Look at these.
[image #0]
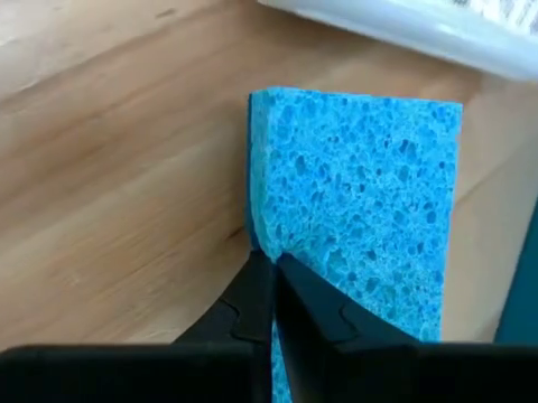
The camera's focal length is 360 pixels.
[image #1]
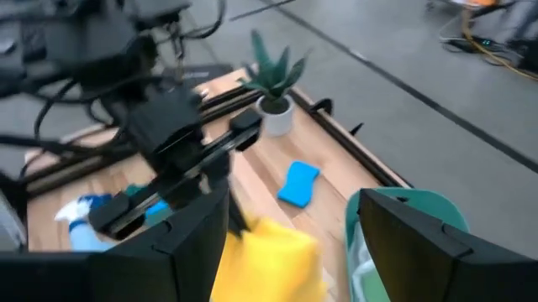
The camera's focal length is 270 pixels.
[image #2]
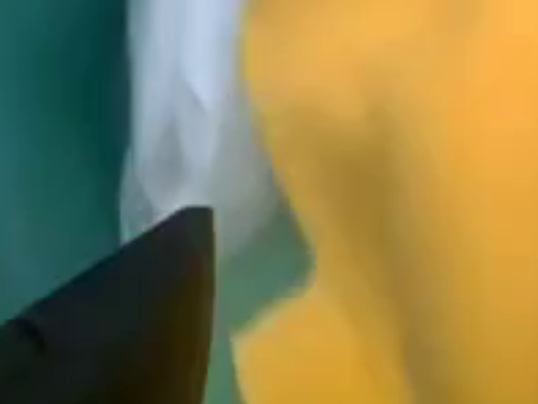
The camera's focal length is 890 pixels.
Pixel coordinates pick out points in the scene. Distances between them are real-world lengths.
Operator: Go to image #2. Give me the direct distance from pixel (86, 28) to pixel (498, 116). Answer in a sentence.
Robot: The distance separating pixel (86, 28) and pixel (498, 116) is roughly 17.5 cm.
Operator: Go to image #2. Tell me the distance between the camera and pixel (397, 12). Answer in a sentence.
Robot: The distance from the camera to pixel (397, 12) is 10.5 cm.
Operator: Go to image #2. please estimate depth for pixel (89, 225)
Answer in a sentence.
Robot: The estimated depth of pixel (89, 225) from the camera is 22.5 cm.
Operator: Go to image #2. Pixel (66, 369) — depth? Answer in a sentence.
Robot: Pixel (66, 369) lies at roughly 7.0 cm from the camera.
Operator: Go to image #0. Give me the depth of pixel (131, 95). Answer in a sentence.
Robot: From the lens, pixel (131, 95) is about 9.9 cm away.
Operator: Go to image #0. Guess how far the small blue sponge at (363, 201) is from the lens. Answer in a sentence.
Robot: The camera sees the small blue sponge at (363, 201) at a depth of 10.5 cm.
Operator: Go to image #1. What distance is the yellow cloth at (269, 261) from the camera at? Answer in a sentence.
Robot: The range from the camera to the yellow cloth at (269, 261) is 22.9 cm.
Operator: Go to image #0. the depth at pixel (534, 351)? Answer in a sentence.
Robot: Pixel (534, 351) is at a depth of 3.6 cm.
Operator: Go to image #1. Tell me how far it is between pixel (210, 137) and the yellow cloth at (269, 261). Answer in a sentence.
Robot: The real-world distance between pixel (210, 137) and the yellow cloth at (269, 261) is approximately 55.9 cm.
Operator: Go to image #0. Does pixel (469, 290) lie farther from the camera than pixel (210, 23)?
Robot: yes
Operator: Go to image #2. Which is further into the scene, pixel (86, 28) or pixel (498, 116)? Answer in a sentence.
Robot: Between pixel (498, 116) and pixel (86, 28), the one that lies farther from the camera is pixel (86, 28).
